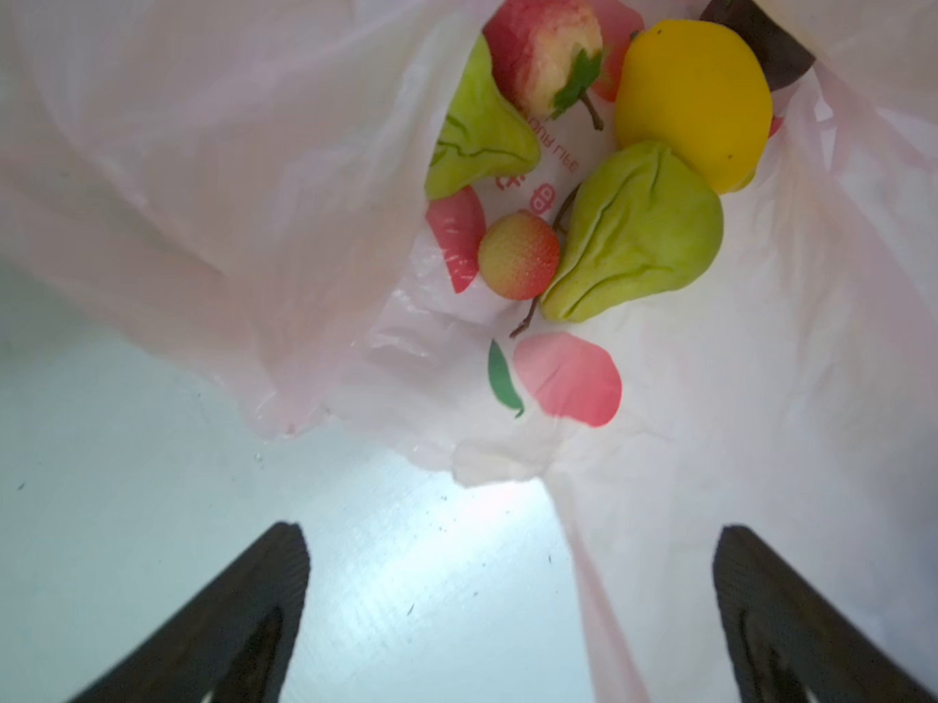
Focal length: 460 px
Which image half, left or right, should the arm drop a lid in so it shares a side with the yellow lemon?
Right
Which edge of the photo, left or right, is the yellow lemon nearer to?
Right
